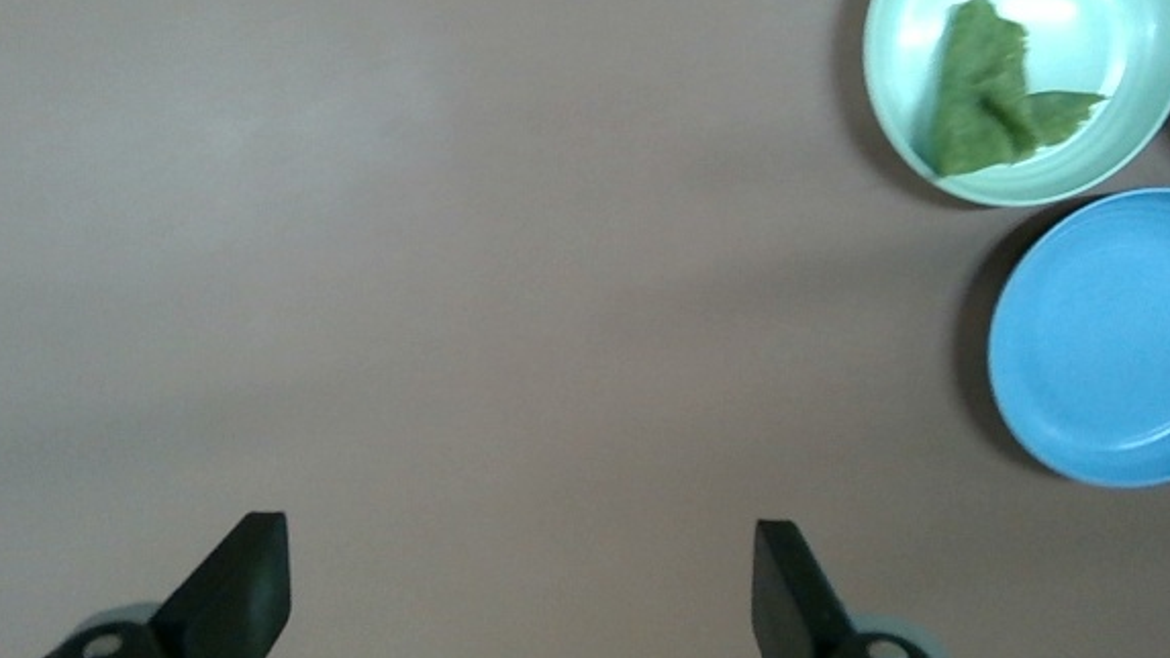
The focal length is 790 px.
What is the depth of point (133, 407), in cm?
52.4
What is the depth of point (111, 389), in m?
0.522
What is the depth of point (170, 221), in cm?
50.7
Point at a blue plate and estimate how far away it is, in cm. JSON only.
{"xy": [1103, 346], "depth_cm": 51.4}
